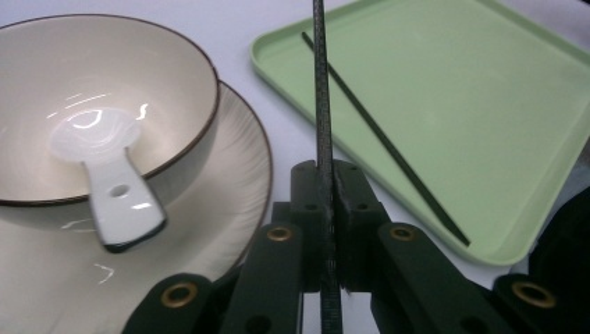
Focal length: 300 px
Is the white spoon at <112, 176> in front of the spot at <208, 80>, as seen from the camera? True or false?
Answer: True
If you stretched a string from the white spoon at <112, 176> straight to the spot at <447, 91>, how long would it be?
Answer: About 30.0 cm
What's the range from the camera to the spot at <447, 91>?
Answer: About 29.8 cm
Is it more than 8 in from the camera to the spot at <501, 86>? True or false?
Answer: True
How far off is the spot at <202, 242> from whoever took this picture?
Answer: About 16.7 cm
